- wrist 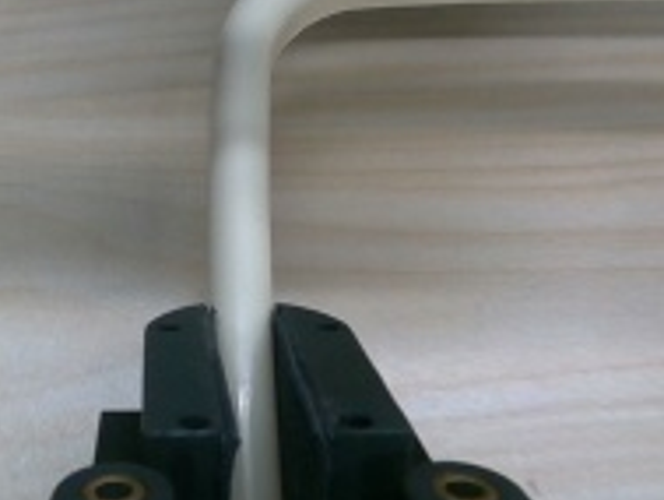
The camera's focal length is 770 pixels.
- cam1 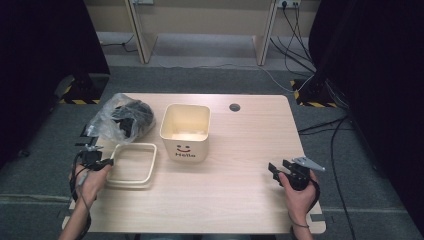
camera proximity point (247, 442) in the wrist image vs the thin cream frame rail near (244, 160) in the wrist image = point (247, 442) in the wrist image
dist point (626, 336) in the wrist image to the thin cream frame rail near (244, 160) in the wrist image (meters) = 0.080
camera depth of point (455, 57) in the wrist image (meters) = 0.176
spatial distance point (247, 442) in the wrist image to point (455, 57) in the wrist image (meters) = 0.110
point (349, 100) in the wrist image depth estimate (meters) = 0.165
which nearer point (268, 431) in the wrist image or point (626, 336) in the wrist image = point (268, 431) in the wrist image
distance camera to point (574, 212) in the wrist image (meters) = 0.162
